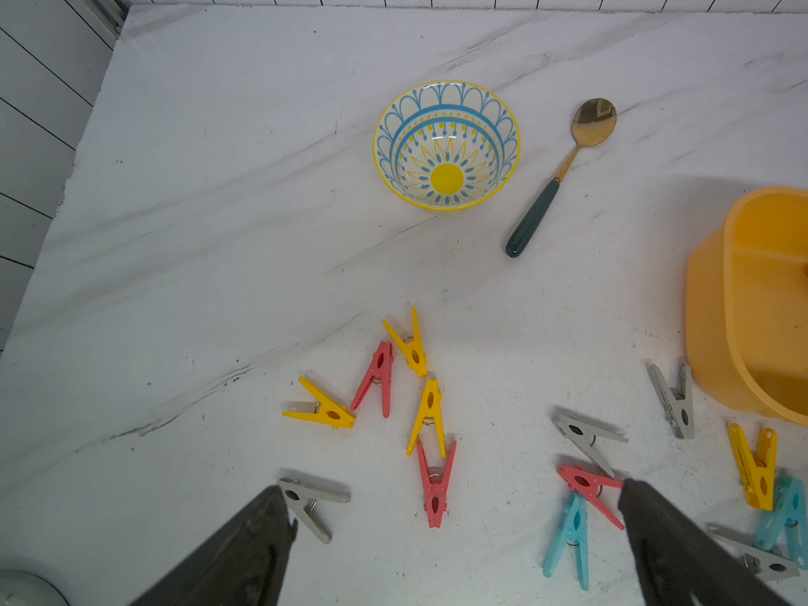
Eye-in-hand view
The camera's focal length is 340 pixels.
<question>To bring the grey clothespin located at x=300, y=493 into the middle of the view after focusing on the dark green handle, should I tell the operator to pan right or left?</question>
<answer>left</answer>
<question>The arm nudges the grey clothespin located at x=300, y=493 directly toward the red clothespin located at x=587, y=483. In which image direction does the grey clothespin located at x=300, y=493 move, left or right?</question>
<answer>right</answer>
